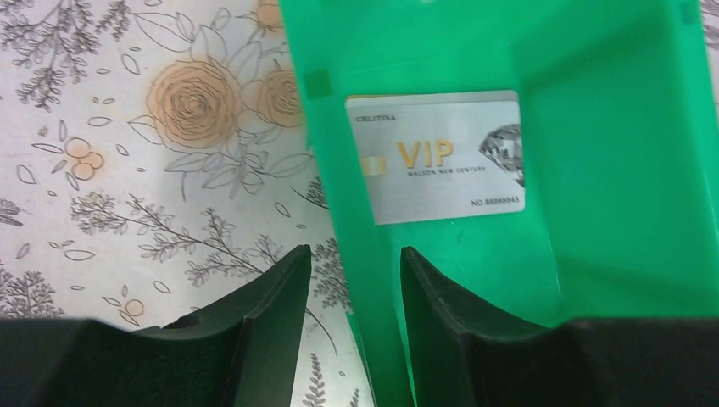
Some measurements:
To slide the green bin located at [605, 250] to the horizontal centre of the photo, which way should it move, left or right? Left.
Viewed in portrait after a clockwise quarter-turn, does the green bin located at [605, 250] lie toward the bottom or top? Bottom.
